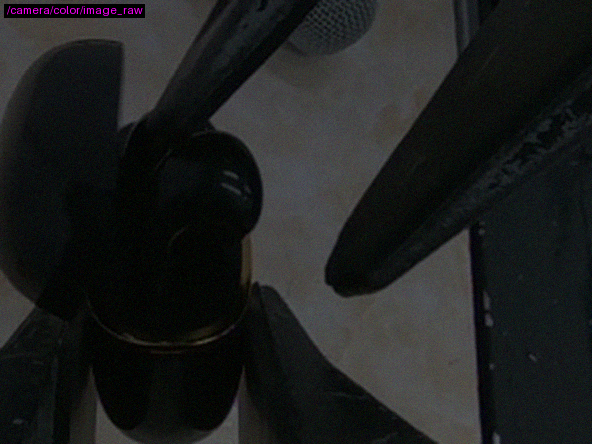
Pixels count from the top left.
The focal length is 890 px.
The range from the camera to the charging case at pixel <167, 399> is 11.7 cm.
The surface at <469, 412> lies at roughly 39.2 cm from the camera.
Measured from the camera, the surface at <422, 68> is 47.8 cm away.
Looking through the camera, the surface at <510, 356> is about 41.5 cm away.
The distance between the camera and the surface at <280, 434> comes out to 8.7 cm.
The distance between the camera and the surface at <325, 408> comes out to 9.3 cm.
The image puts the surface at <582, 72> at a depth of 10.5 cm.
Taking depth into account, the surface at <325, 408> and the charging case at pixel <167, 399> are 3.2 cm apart.
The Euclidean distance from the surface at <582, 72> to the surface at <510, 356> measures 32.5 cm.
